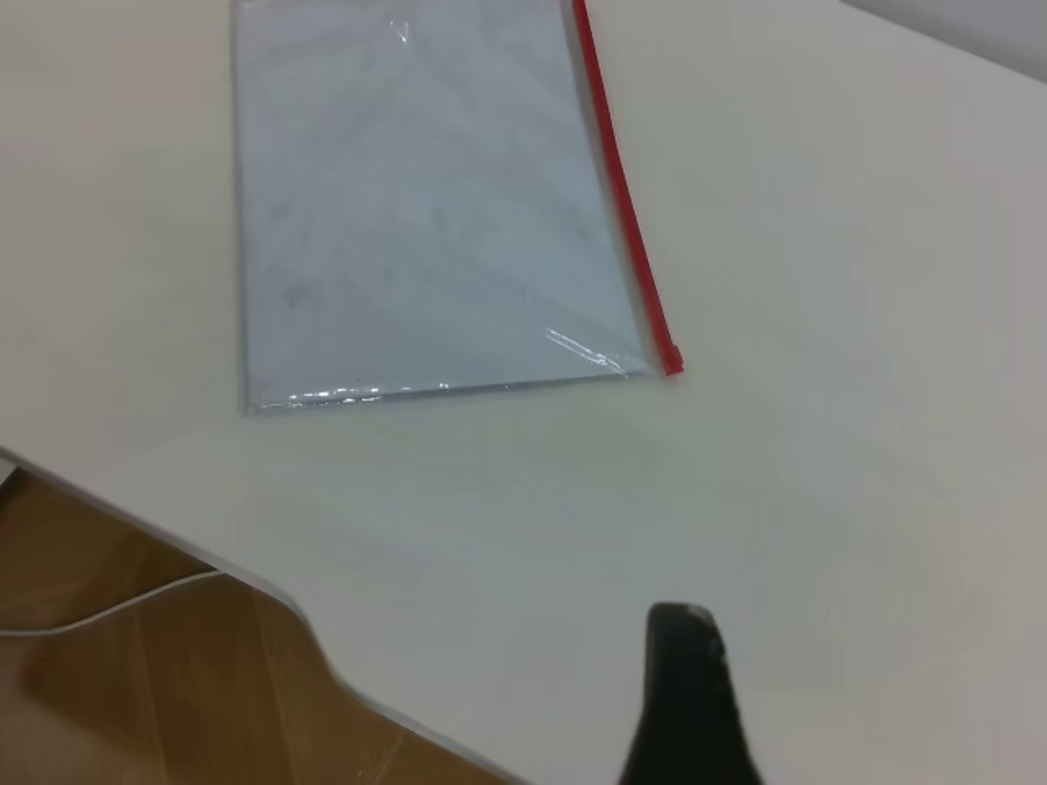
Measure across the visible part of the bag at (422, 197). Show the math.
Physical size ≈ 23.3 cm
Endpoints: (238, 206), (625, 189)
Size in pixels = sqrt((625 - 238)^2 + (206 - 189)^2) = 387 px
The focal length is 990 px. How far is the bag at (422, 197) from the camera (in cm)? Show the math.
Depth = focal length * physical size / size in pixels = 990 * 23.3 / 387 = 59.6 cm
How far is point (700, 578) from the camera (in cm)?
49.6
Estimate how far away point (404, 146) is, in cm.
61.9
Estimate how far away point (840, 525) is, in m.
0.52
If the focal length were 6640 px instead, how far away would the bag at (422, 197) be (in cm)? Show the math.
Depth = focal length * physical size / size in pixels = 6640 * 23.3 / 387 = 399.8 cm
